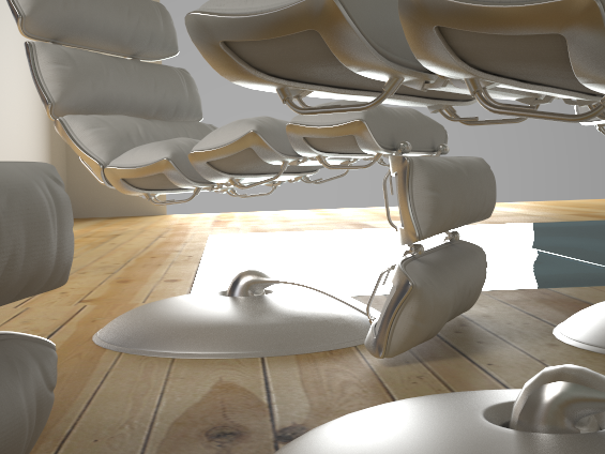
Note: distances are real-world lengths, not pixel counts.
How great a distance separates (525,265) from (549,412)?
1.96 m

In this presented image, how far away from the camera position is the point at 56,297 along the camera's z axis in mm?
2308

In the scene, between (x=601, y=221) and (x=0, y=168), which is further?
(x=601, y=221)

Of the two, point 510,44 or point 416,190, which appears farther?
point 416,190

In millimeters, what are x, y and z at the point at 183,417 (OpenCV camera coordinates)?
(-140, 222, 1131)

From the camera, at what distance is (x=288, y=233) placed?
441 centimetres

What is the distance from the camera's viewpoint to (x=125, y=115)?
1774 mm

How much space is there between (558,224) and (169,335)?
10.7 ft

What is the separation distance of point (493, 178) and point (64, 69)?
785 millimetres

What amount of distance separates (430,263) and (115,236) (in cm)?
338

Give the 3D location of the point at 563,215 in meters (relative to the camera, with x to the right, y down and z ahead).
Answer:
(1.41, -0.07, 5.20)

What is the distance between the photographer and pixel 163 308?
166 cm

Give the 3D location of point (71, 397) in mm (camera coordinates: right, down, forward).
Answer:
(-300, 221, 1243)

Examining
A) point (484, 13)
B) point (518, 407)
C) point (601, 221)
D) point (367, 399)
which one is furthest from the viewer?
point (601, 221)

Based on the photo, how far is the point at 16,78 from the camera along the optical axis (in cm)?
541

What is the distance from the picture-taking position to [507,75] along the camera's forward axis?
0.68 m

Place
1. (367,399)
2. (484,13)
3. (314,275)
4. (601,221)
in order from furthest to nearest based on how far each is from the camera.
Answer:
(601,221) > (314,275) > (367,399) > (484,13)

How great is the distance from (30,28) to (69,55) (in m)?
0.09

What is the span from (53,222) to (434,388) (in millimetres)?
622

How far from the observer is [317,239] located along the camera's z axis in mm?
4003

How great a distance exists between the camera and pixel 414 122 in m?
1.65

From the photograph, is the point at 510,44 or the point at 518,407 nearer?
the point at 510,44

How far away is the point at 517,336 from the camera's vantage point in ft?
5.24
